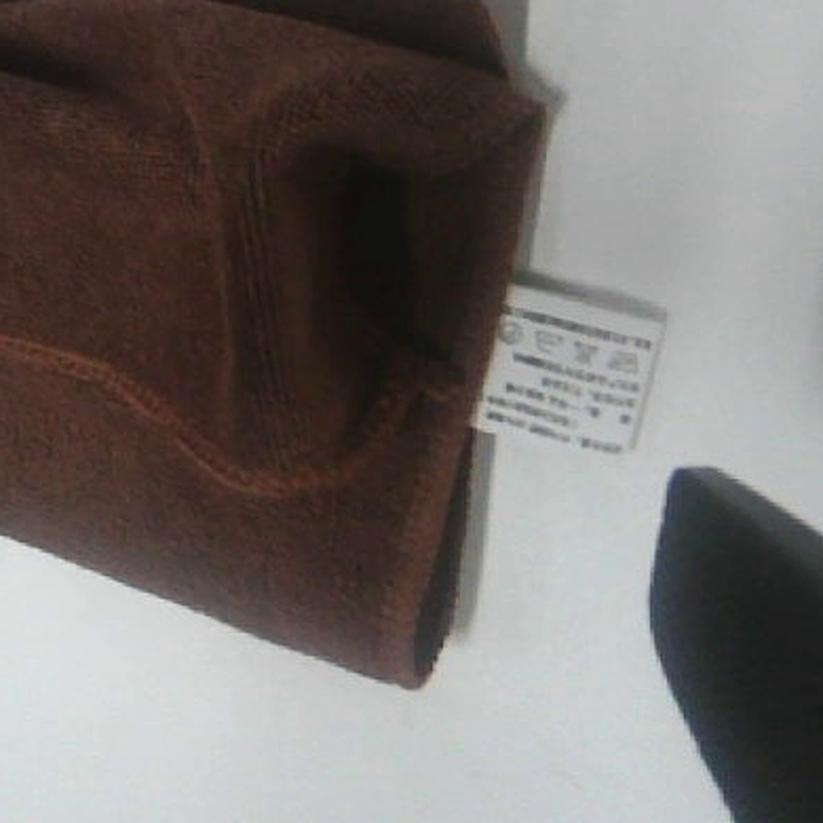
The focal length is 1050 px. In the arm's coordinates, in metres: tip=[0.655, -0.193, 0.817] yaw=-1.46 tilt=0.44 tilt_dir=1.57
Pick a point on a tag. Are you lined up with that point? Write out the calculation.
Tag: at (568, 364)
Spot straight below the gripper: (451, 359)
Error right in the picture ~ 0.018 m
Error up in the picture ~ 0.000 m
Picture right, in the arm's axes = (cos(yaw), sin(yaw)) = (cos(-1.46), sin(-1.46)) = (0.111, -0.994)
Picture up, in the arm's axes = (-sin(yaw), cos(yaw)) = (0.994, 0.111)
Move = error right * picture right + error up * picture up = 0.018 * (0.111, -0.994) + 0.000 * (0.994, 0.111) = (0.002, -0.018) m
Target = tip + move = (0.655, -0.193) + (0.002, -0.018) = (0.657, -0.211) m
Length of the move = sqrt(0.002**2 + (-0.018)**2) = 0.018 m
Lined up (within 0.02 m)? 0.018 < 0.02, so yes
